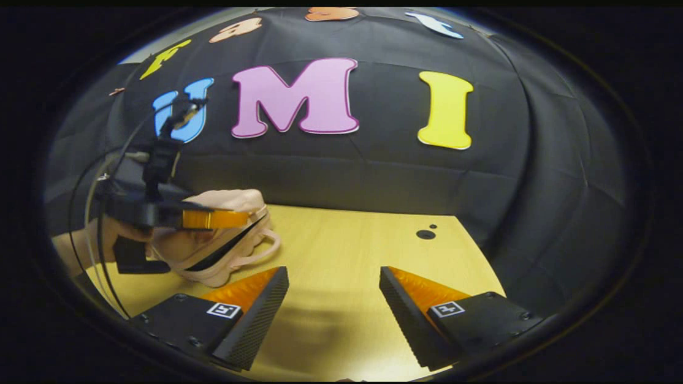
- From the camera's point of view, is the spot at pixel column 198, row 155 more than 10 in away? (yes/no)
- yes
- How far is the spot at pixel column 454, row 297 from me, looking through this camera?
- 3.3 in
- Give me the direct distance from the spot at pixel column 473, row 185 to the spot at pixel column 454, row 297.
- 23.6 in
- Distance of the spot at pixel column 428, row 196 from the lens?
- 22.7 in
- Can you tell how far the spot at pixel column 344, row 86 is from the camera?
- 17.2 in
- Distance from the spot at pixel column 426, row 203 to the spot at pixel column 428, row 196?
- 1.2 in
